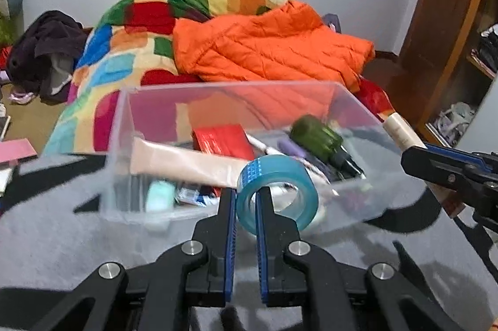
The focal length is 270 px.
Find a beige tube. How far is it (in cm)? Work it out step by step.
Pixel: (158, 160)
Opposite edges: (184, 181), (191, 150)
Size in pixels = sqrt((191 - 184)^2 + (181 - 150)^2) = 32 px
Physical size ≈ 2.9 cm
Depth = focal length * physical size / size in pixels = 270 * 2.9 / 32 = 24.5 cm
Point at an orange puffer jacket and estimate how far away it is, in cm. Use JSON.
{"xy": [287, 43], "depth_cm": 61.3}
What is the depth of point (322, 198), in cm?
18.3
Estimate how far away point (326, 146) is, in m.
0.280
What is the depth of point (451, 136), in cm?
124.3
